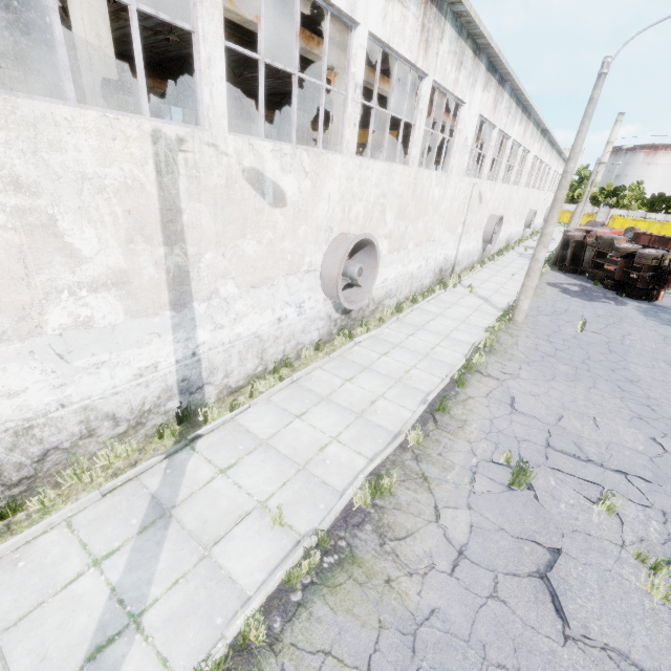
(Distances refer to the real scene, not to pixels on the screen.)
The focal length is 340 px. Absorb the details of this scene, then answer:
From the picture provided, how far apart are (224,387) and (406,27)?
10424 millimetres

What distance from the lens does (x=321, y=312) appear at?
997cm

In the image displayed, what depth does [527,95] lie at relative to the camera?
19344 millimetres

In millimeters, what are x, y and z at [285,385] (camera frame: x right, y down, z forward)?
(-1258, 1258, 8477)

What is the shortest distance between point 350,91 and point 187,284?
618cm

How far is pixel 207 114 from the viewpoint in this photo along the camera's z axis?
5.51 m

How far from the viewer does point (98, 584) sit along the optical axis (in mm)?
4246

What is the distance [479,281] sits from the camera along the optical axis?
19906 millimetres

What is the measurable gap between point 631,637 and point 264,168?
358 inches

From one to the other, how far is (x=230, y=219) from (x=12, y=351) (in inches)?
152

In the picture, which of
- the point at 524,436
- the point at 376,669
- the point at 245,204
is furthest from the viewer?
the point at 524,436

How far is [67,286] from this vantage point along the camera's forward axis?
183 inches

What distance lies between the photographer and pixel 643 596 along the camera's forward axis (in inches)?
185

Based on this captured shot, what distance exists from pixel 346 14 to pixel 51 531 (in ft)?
35.5

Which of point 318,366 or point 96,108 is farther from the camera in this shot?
point 318,366

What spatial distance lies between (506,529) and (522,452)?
2.15 meters

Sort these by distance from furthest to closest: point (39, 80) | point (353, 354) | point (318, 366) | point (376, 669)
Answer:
point (39, 80) → point (353, 354) → point (318, 366) → point (376, 669)

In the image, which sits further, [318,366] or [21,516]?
[318,366]

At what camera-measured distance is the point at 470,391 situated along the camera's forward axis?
9047 mm

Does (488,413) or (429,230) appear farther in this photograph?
(429,230)

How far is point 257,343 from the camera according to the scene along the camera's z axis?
813 centimetres

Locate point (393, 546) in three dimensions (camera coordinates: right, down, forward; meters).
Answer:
(0.85, 3.10, 4.93)

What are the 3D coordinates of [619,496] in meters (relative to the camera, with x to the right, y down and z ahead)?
(4.82, 2.74, 5.70)
